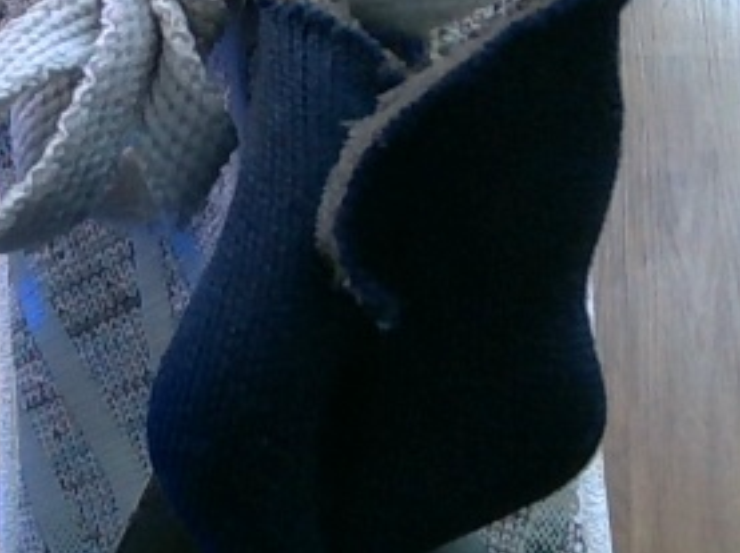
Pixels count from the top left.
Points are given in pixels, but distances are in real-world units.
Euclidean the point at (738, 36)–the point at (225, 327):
0.731 meters
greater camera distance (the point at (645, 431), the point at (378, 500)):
The point at (645, 431)
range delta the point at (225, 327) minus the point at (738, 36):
-0.668 meters
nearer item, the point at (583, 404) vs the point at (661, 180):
The point at (583, 404)
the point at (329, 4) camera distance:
0.069 meters
